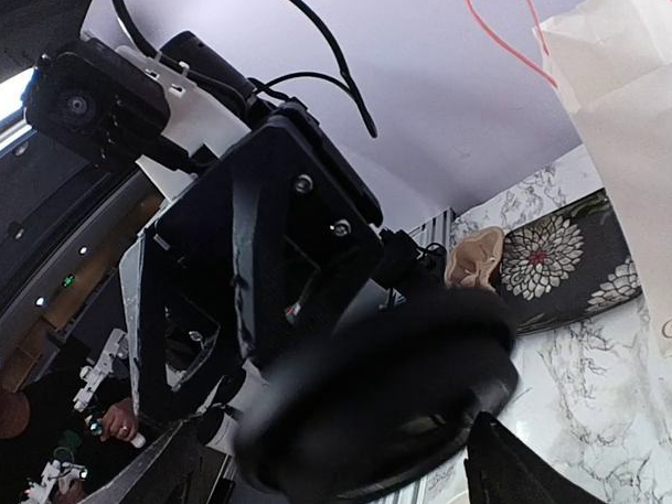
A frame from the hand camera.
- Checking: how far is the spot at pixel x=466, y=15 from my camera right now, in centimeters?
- The depth is 51.5 cm.
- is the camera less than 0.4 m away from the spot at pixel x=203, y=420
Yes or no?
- no
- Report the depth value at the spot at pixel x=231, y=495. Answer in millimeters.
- Around 646 mm.
